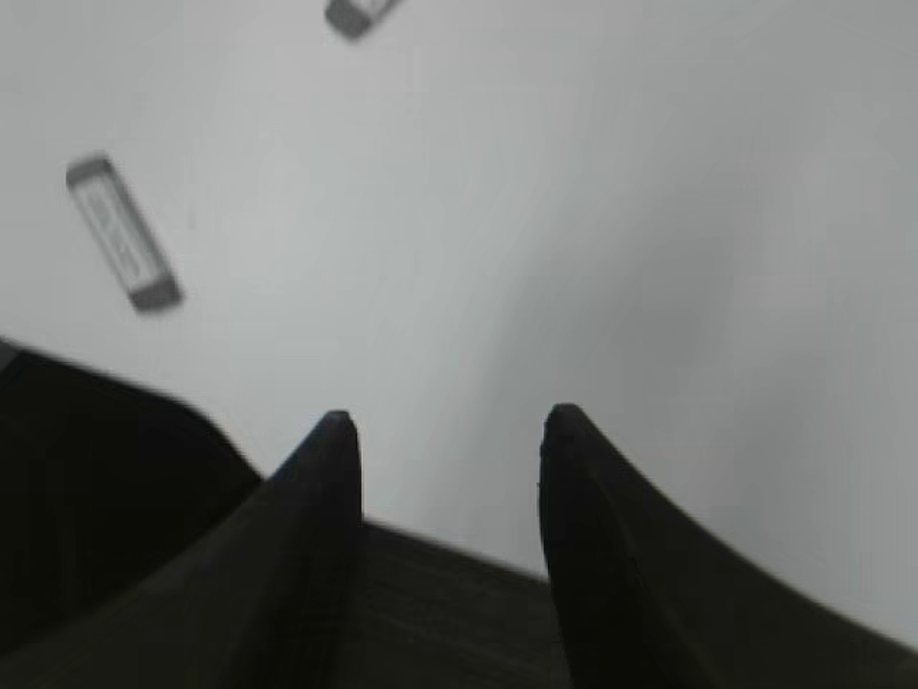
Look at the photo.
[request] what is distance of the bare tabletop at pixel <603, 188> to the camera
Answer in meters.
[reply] 0.270 meters.
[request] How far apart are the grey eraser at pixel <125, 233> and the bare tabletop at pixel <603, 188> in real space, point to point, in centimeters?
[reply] 17.5 centimeters.
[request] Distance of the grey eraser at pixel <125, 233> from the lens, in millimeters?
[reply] 251 millimeters.
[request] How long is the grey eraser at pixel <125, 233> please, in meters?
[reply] 0.059 meters.
